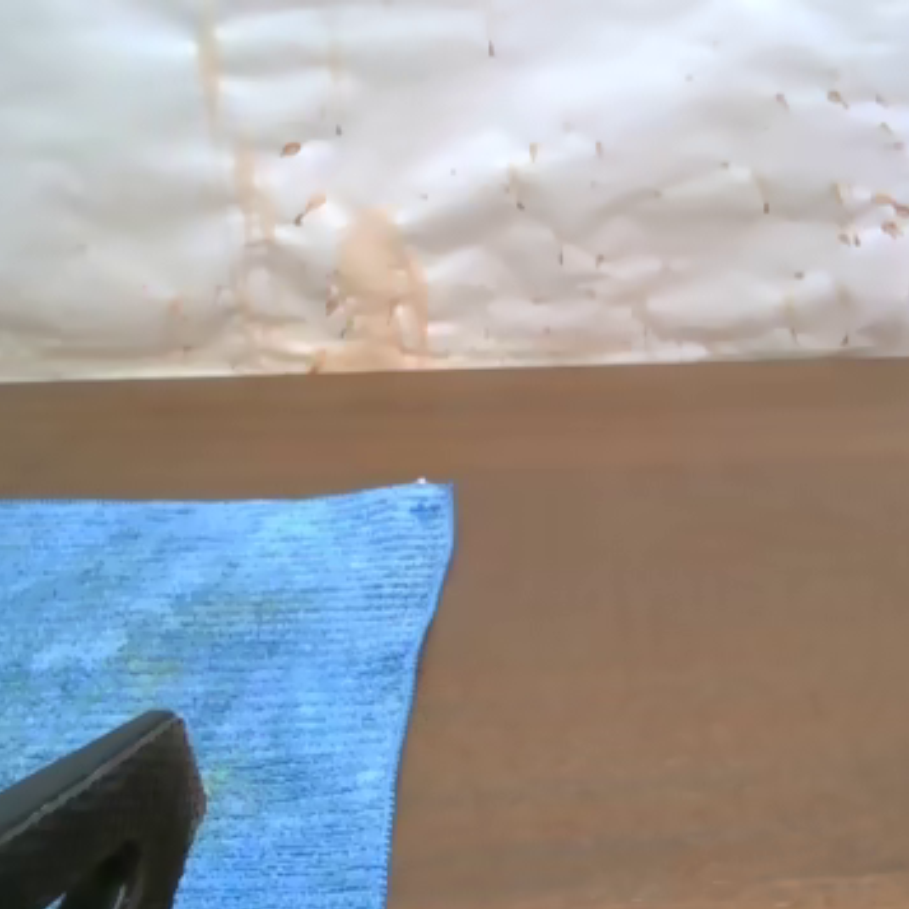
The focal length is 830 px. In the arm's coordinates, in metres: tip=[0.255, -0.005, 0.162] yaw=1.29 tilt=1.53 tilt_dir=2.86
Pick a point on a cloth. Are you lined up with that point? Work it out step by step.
Cloth: at (39, 620)
Going straight down, the gripper lands: below the picture
Offset right in the picture ≈ -0.256 m
Offset up in the picture ≈ 0.208 m
Picture right, in the arm's axes = (cos(yaw), sin(yaw)) = (cos(1.29), sin(1.29)) = (0.277, 0.961)
Picture up, in the arm's axes = (-sin(yaw), cos(yaw)) = (-0.961, 0.277)
Move = offset right × picture right + offset up × picture up = -0.256 × (0.277, 0.961) + 0.208 × (-0.961, 0.277) = (-0.271, -0.188) m
Target = tip + move = (0.255, -0.005) + (-0.271, -0.188) = (-0.016, -0.193) m
Distance to move = √((-0.271)² + (-0.188)²) = 0.330 m
Lined up (within 0.02 m)? 0.330 ≥ 0.02, so no
